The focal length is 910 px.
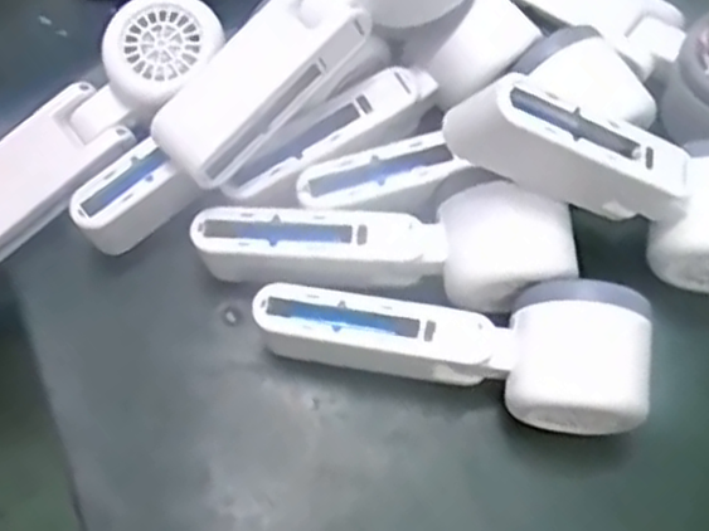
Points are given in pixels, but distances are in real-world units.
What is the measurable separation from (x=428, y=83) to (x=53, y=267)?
197 millimetres

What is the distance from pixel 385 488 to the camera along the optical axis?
0.393 m

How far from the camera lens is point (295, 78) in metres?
0.385

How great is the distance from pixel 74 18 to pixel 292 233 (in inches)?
7.35

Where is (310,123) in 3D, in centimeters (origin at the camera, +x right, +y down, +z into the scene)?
(-2.1, -6.6, 42.6)

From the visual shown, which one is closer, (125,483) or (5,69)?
(125,483)

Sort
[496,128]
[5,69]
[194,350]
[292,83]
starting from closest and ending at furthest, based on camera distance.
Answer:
1. [496,128]
2. [292,83]
3. [194,350]
4. [5,69]

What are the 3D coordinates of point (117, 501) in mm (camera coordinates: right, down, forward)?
(-102, 101, 387)

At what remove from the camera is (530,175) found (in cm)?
38.3

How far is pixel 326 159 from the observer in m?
0.417

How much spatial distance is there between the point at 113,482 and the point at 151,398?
41mm

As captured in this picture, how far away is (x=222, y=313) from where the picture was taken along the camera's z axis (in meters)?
0.430

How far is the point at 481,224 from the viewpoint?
0.399 meters

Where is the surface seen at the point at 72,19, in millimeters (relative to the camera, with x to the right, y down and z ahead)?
(-150, -131, 480)

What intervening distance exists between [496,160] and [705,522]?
0.593 ft

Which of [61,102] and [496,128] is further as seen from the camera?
[61,102]

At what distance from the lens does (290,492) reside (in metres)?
0.397

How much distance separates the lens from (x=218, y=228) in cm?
40.1

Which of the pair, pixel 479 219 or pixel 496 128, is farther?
pixel 479 219

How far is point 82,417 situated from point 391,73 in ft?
0.685

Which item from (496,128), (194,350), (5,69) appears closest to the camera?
(496,128)

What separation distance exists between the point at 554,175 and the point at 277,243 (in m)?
0.121

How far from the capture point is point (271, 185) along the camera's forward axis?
41.4 cm
